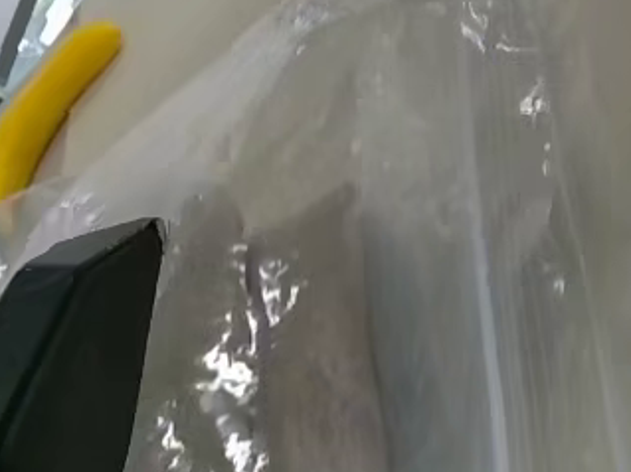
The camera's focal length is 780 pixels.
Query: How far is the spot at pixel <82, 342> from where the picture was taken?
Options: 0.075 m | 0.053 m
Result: 0.075 m
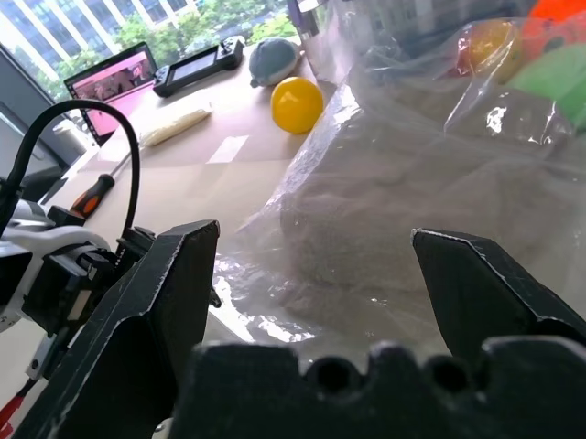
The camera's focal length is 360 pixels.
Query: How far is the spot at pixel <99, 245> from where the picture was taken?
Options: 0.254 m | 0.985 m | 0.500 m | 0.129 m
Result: 0.254 m
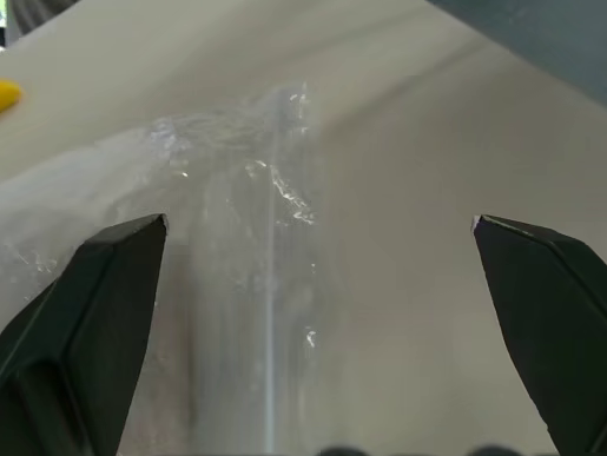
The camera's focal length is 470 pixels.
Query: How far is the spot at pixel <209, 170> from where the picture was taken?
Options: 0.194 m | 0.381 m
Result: 0.194 m
